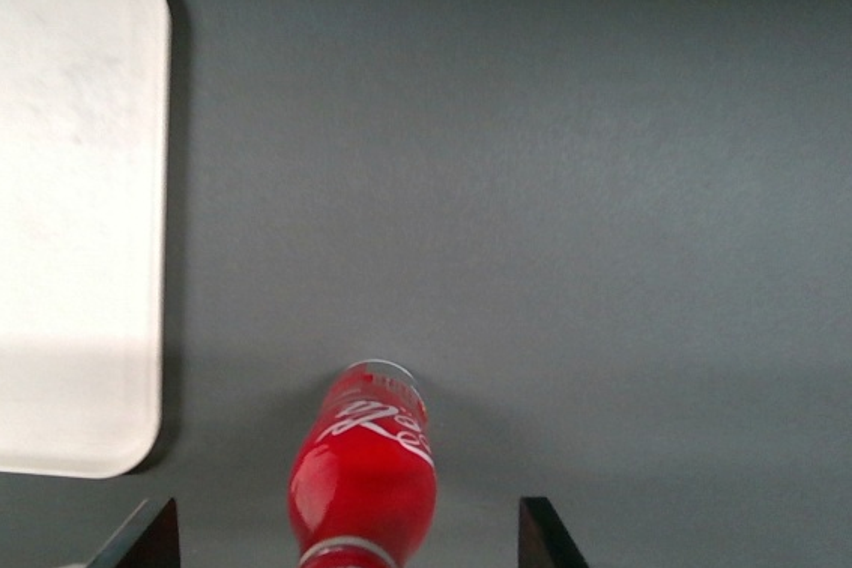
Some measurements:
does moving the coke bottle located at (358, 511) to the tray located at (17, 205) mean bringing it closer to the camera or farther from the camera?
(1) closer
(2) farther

2

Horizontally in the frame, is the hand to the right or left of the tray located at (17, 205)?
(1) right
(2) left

1

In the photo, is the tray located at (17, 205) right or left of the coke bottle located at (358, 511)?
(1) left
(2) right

1

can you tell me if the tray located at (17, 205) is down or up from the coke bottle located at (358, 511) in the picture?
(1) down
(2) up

2

